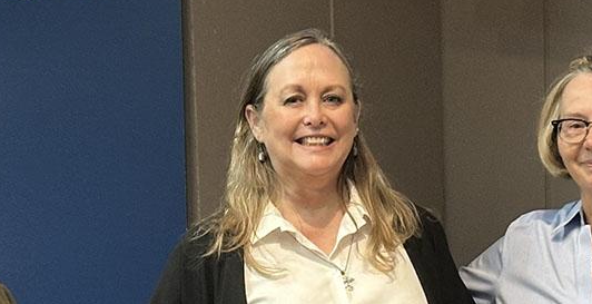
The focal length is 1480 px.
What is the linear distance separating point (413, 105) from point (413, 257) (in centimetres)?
251

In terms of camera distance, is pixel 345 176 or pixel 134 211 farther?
pixel 134 211

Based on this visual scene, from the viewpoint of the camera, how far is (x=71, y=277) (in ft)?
12.8

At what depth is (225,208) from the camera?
105 inches

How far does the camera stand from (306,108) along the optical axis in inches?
101

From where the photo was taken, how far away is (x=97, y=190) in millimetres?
3846

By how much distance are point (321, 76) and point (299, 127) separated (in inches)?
4.0

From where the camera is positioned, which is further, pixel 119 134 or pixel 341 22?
pixel 341 22

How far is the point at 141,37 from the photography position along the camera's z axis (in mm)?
3778

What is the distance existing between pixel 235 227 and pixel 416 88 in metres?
2.64

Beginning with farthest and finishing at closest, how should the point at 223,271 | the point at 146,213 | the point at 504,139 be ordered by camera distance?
the point at 504,139 > the point at 146,213 > the point at 223,271

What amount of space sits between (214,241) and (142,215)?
123 cm

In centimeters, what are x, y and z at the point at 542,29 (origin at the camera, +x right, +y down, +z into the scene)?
(87, -43, 530)

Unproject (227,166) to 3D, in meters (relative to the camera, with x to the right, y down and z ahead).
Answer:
(-0.18, 0.04, 3.89)

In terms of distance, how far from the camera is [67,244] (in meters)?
3.89

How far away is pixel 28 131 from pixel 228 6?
0.63 m

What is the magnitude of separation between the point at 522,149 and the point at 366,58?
2.97 ft

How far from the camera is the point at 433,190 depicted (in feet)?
17.5

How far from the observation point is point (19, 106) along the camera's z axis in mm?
3913

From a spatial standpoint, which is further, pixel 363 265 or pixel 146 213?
pixel 146 213

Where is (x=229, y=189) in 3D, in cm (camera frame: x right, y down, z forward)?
(-12, 7, 269)

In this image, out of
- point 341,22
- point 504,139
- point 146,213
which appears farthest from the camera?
point 504,139

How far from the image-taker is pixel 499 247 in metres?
2.88
